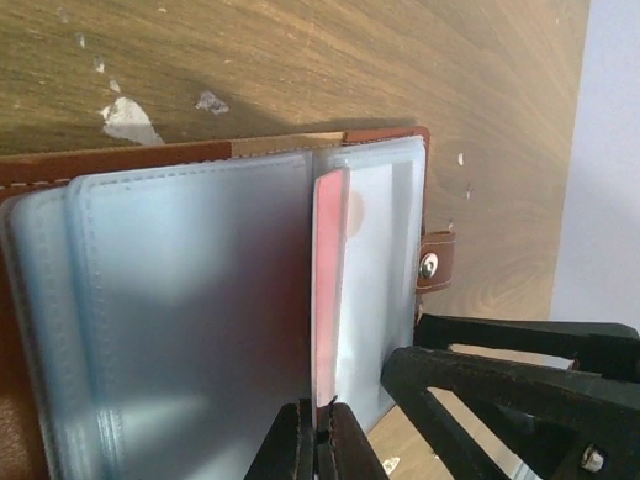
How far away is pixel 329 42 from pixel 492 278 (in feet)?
0.703

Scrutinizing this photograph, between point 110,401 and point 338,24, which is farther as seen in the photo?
point 338,24

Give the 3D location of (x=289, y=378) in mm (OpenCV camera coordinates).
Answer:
(-7, 33, 113)

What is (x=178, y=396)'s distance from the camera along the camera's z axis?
0.279ft

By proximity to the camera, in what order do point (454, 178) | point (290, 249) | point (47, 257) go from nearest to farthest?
point (47, 257), point (290, 249), point (454, 178)

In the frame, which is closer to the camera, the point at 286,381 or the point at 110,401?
the point at 110,401

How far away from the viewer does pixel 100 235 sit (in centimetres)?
6.9

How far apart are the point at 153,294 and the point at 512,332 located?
145mm

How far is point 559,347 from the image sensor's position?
176mm

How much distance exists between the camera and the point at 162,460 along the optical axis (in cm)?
8.4

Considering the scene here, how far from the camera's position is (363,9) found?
0.141 metres

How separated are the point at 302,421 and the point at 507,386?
0.074 meters

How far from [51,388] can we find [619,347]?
0.178 metres

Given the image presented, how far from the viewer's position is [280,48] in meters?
0.113

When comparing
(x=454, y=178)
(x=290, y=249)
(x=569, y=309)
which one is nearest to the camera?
(x=290, y=249)

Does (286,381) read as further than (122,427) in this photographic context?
Yes

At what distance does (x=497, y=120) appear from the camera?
10.57 inches

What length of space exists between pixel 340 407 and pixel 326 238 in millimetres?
39

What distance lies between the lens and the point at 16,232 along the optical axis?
0.063 m

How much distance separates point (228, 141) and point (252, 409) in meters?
0.057

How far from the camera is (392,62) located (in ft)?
0.524

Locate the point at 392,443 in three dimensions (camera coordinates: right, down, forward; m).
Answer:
(0.030, 0.085, 0.197)

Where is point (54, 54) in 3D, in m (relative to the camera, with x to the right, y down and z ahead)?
(-0.039, -0.027, 0.072)
